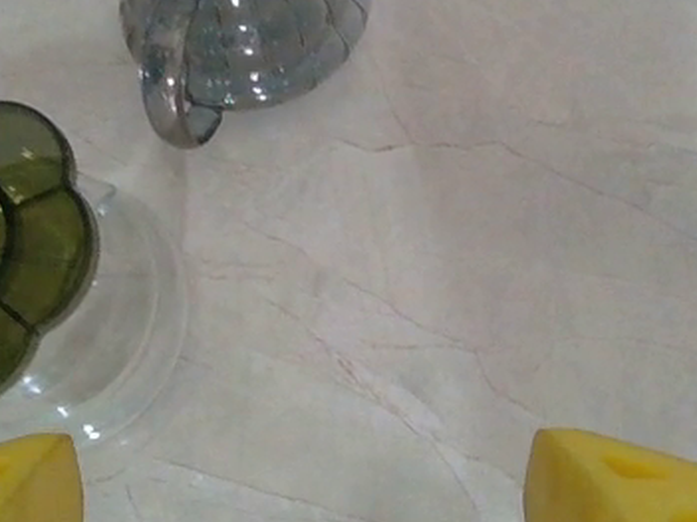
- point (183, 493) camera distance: 29.4 centimetres
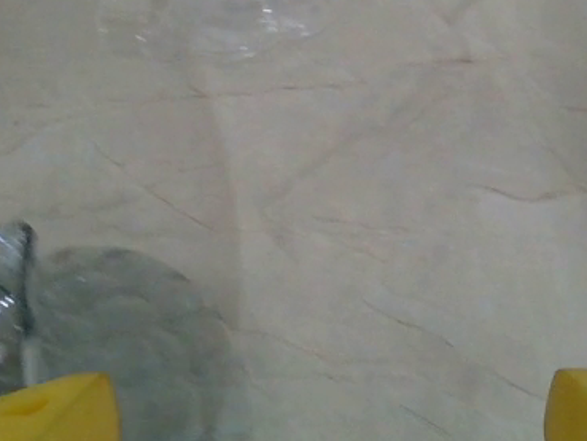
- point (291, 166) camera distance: 21.8 centimetres
